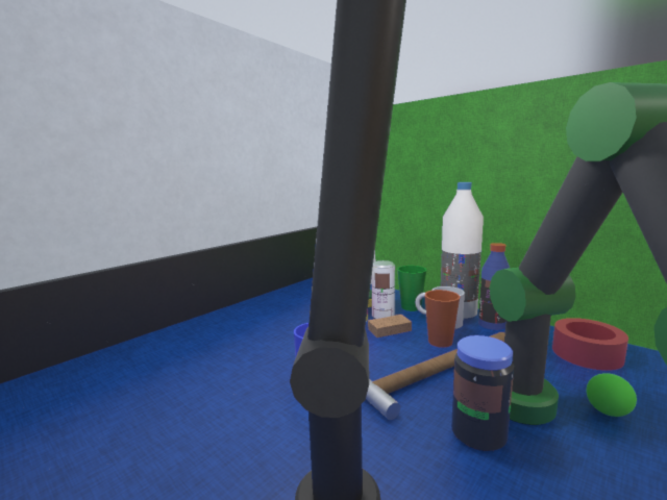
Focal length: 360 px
Camera-to-ball at (611, 395) range? (Unit: mm) 492 mm
Verify: the point at (369, 417) has smaller depth from the camera than the box at (389, 325). yes
Determine the distance from the ball at (611, 395) to the bottle at (463, 247). (Unit: mm) 389 mm
Depth-wise, which is further back, the bottle at (463, 247) or the point at (599, 445)? the bottle at (463, 247)
Tell me the distance from the camera to the cup at (411, 285). (Unit: mm) 876 mm
Need depth of the point at (18, 409) from the camera. (Unit: mm) 567 mm
The cup at (411, 285) is how far from the box at (389, 325)? (Unit: mm) 146 mm
